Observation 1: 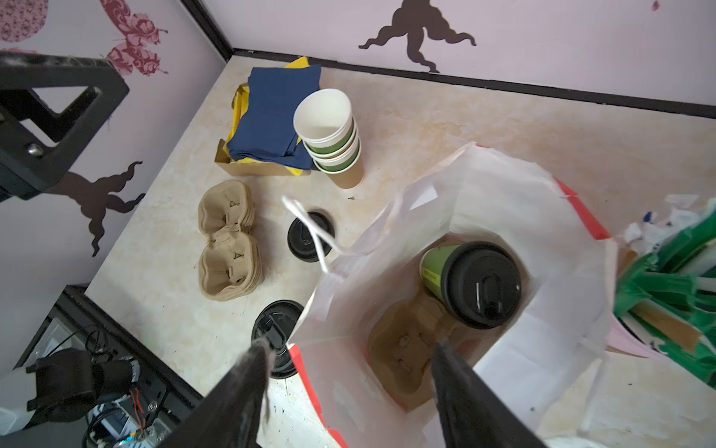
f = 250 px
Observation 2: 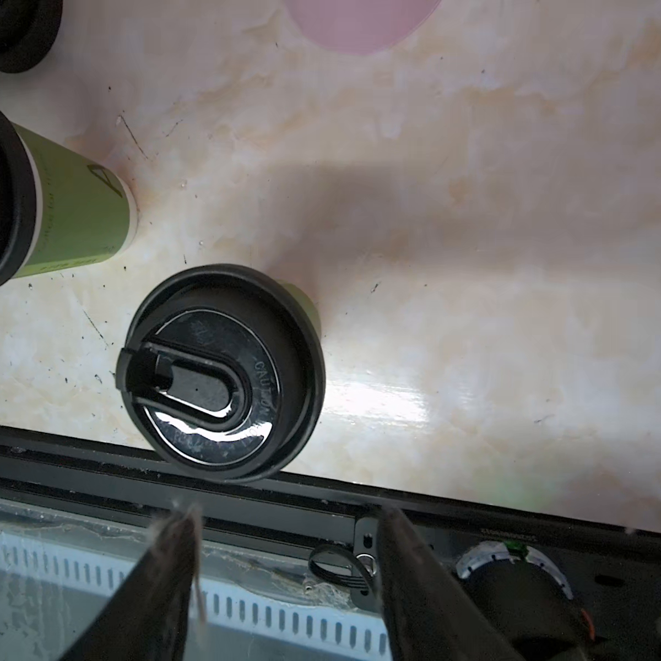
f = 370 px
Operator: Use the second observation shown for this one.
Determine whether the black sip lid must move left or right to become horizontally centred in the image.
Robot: right
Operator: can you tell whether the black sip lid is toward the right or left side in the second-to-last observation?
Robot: right
